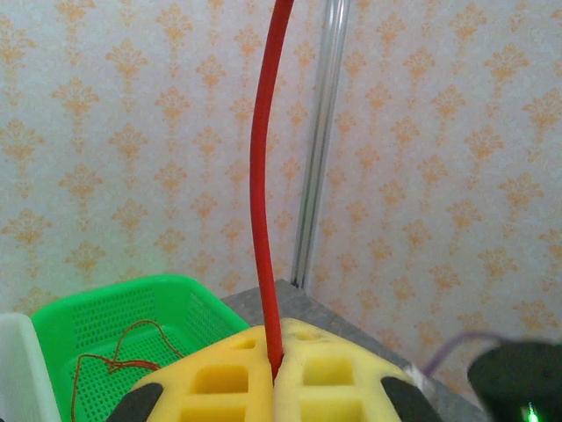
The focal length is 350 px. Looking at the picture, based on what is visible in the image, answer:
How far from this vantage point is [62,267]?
0.535 meters

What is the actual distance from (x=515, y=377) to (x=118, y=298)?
0.568 meters

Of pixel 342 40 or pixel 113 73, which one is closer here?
pixel 113 73

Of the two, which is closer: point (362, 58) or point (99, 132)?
point (99, 132)

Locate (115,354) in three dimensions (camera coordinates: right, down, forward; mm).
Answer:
(-263, 232, 558)

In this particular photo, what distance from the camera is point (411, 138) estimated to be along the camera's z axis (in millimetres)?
649

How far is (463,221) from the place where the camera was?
598mm

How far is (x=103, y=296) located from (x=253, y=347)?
57.8cm

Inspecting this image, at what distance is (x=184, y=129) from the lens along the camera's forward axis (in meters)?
0.600

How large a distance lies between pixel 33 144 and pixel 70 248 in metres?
0.164

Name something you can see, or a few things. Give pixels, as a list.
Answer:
- red cable (262, 176)

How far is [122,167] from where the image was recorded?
0.551 meters

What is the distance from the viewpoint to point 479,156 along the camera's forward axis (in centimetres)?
56.5

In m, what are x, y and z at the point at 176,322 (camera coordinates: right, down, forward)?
(-0.185, 0.204, 0.638)

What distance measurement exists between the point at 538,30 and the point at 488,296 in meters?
0.413

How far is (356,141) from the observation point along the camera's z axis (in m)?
0.738

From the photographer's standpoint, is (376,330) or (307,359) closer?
(307,359)

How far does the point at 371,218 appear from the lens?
738 mm
